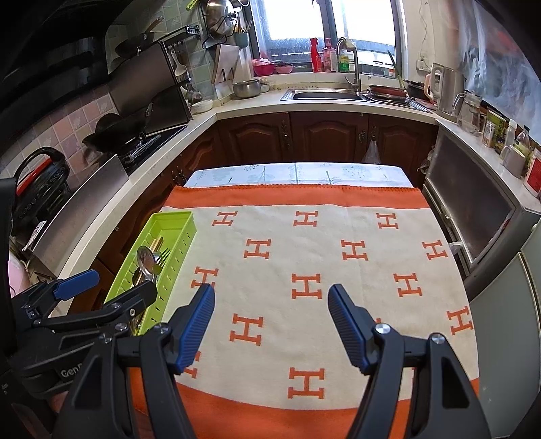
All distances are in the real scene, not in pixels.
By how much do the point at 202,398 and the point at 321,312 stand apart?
21.4 centimetres

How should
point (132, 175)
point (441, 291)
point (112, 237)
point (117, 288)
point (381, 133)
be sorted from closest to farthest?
point (441, 291) < point (117, 288) < point (112, 237) < point (132, 175) < point (381, 133)

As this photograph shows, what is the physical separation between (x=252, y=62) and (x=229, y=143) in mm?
701

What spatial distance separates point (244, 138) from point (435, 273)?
3.139ft

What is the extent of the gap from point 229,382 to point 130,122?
0.840 m

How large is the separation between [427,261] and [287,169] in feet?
1.418

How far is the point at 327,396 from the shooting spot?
0.193 metres

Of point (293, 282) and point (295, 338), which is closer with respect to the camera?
point (295, 338)

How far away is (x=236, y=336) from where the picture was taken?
26.8 centimetres

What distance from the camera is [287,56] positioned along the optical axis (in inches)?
41.24

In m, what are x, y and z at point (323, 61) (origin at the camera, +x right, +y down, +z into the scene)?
(0.350, -1.157, 1.002)

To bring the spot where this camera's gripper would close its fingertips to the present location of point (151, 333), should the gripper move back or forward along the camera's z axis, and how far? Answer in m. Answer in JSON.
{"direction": "back", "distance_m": 0.059}

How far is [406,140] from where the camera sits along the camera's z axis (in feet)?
2.549

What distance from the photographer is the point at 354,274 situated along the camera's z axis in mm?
313

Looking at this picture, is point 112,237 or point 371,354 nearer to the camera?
point 371,354

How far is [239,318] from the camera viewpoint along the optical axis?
0.289 meters

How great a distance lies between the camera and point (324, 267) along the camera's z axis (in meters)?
0.331

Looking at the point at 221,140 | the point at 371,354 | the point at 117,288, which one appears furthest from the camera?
the point at 221,140

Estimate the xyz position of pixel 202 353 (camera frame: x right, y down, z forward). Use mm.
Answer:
(-101, 177, 253)

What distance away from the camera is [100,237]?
35.3 cm

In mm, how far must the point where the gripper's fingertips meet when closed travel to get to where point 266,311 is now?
183

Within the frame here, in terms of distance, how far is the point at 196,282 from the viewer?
0.341m

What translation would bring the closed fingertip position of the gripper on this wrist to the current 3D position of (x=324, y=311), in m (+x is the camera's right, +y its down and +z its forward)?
(0.077, 0.079, 0.149)

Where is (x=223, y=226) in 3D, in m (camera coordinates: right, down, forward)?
(-0.101, -0.014, 0.431)

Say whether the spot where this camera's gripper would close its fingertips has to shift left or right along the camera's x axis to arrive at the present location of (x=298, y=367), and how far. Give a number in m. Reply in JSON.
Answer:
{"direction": "right", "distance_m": 0.034}

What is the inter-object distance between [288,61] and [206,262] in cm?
145.7

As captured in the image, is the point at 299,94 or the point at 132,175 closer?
the point at 132,175
